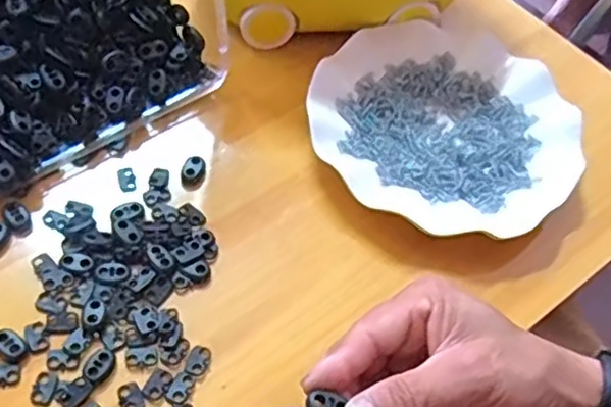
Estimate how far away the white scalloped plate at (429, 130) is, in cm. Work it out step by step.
Edges: (308, 125), (582, 125)
Physical size ≈ 19.0 cm
Apparent size = 582 − 308 = 274 px
Focal length ≈ 680 px
Distance = focal length × physical size / apparent size = 680 × 19.0 / 274 = 47.2 cm
